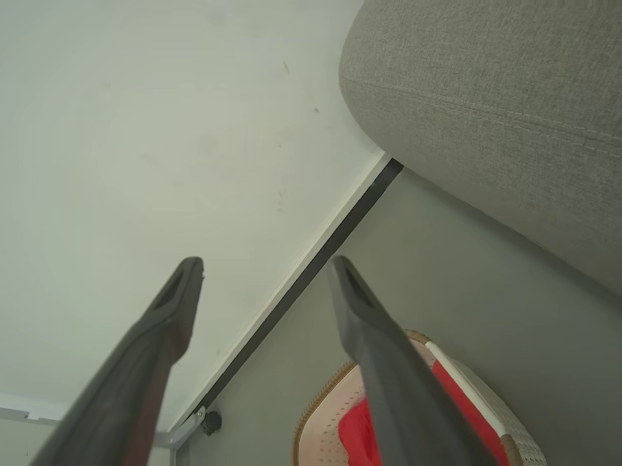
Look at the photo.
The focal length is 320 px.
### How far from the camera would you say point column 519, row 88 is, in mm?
Maybe 212 millimeters.

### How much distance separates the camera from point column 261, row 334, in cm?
It's 87.6 centimeters away.

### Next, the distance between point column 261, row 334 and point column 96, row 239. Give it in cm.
roughly 49.2 centimeters

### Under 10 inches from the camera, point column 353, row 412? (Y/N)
N

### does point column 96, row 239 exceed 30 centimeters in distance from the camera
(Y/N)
Y

